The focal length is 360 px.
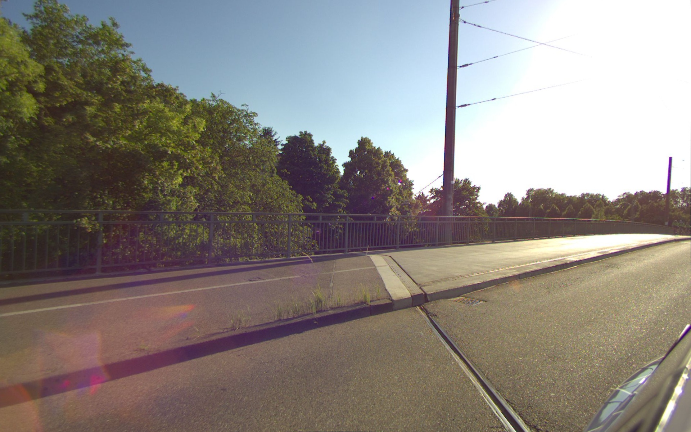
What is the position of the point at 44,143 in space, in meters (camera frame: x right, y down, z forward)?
(-7.49, -1.65, 9.03)

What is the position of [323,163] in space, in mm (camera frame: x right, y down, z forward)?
(-1758, -4571, 35527)

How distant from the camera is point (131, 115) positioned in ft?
24.9

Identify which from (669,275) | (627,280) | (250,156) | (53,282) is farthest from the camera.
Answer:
(250,156)

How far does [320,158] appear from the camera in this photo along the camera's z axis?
3585cm

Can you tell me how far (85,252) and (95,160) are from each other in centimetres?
208

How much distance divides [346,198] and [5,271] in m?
38.6

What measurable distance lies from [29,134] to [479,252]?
1332 centimetres

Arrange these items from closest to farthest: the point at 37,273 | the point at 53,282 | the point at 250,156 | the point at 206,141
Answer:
the point at 53,282
the point at 37,273
the point at 250,156
the point at 206,141

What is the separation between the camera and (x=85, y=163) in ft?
24.3

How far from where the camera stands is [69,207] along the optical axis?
23.3 feet

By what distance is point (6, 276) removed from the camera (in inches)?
261

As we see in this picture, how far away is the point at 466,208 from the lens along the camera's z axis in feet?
168

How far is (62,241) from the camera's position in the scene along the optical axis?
6.77 meters

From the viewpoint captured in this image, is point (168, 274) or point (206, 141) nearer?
point (168, 274)

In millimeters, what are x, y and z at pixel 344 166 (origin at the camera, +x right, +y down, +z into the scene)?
(505, -5752, 46838)

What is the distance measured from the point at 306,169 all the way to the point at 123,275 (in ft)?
92.7

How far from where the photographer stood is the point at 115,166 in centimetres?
829

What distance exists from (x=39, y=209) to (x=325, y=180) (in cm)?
2913

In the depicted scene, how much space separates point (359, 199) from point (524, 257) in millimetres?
32941

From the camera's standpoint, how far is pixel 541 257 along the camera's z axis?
1155cm

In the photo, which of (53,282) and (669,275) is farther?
(669,275)
